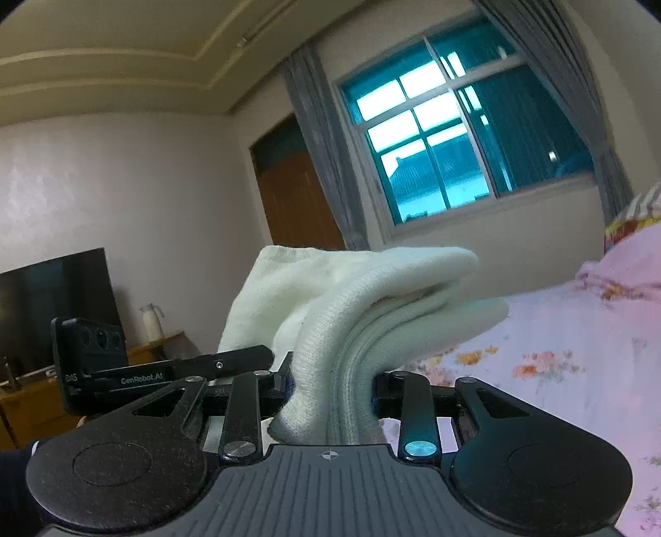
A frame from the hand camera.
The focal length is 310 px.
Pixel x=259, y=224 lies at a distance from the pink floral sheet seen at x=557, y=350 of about 10 feet.
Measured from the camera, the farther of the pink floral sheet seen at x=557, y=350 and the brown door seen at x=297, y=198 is the brown door.
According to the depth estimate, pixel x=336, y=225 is 8 feet from the camera.
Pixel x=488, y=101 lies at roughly 5 feet from the camera.
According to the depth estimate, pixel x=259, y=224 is 10 feet from the camera.
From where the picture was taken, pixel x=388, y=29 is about 6 feet away.
